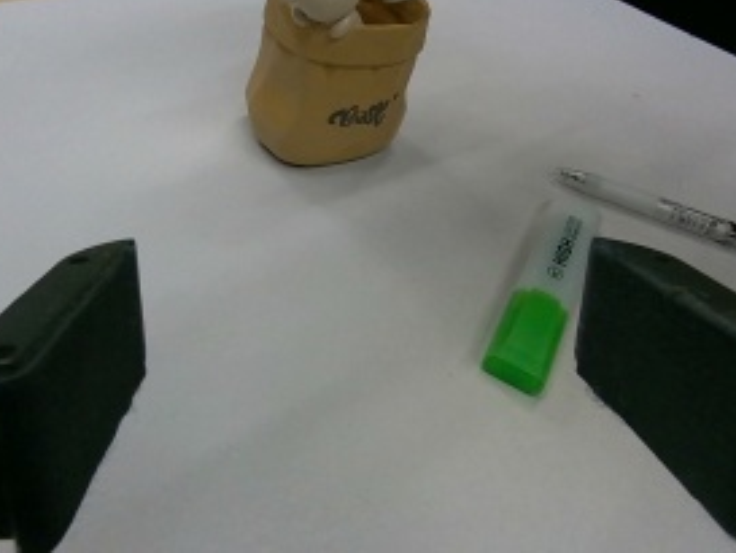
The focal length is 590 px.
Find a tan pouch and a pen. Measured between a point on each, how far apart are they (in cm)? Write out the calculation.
Tan pouch: at (324, 93), depth ≈ 27.2 cm
Pen: at (713, 227), depth ≈ 30.4 cm
Gap across the image ≈ 21.3 cm
Depth gap = 30.4 - 27.2 = 3.2 cm
Total distance = √(gap across the image² + depth gap²) = √(21.3² + 3.2²) = 21.5 cm
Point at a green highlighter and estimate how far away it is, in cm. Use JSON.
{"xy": [548, 289], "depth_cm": 24.8}
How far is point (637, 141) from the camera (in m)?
0.38
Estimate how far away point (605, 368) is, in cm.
9.1
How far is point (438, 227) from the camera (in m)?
0.29
